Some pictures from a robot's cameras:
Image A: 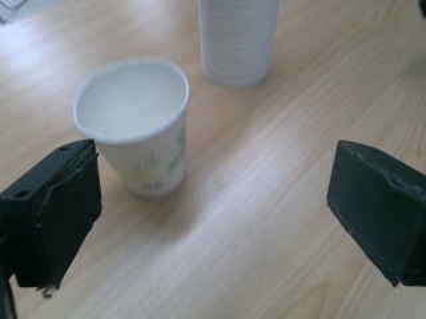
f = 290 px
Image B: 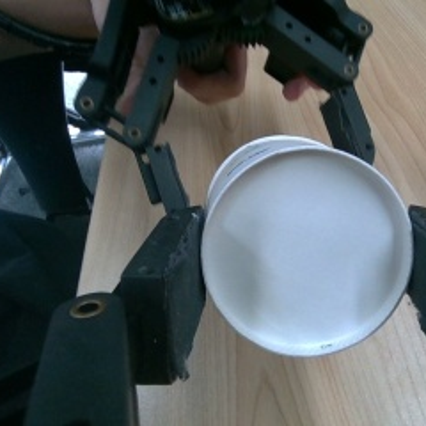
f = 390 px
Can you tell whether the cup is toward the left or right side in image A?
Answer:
left
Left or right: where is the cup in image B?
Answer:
right
